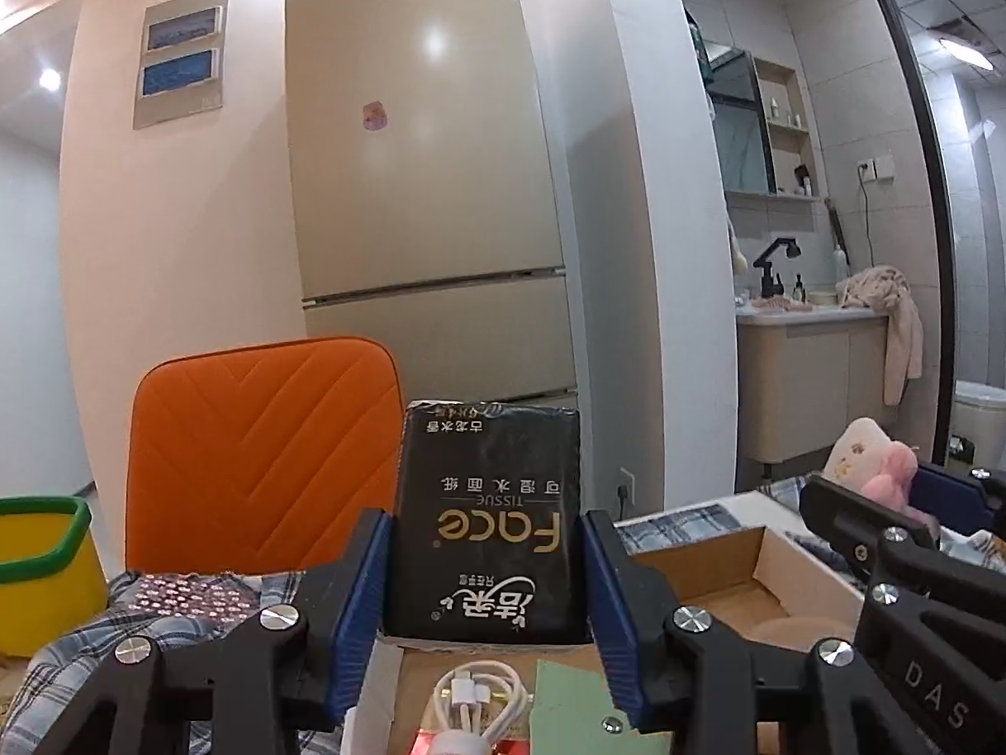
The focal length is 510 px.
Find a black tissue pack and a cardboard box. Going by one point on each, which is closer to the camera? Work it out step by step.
Black tissue pack: at (488, 538), depth ≈ 11.4 cm
Cardboard box: at (750, 579), depth ≈ 27.9 cm
Depths: 11.4 < 27.9
Answer: black tissue pack
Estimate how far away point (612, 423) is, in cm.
145.8
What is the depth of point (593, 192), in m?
1.343
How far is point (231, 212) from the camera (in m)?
1.296
